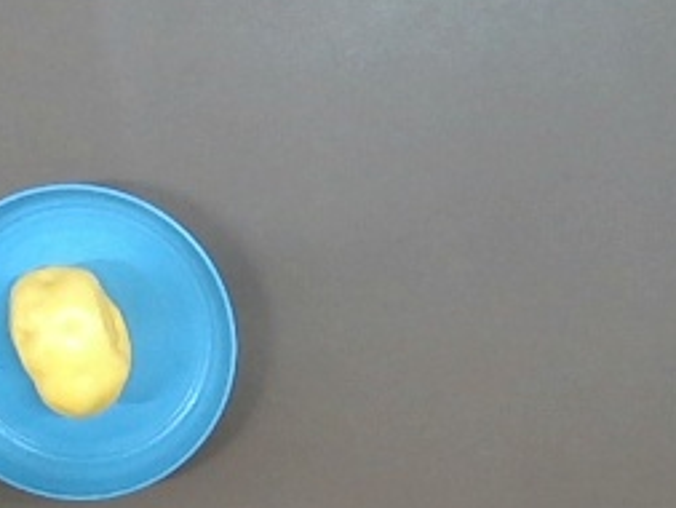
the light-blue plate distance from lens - 0.64 metres
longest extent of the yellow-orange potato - 0.09 metres
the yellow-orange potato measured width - 0.06 metres
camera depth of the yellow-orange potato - 0.59 metres
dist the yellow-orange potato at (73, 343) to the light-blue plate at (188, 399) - 0.09 metres
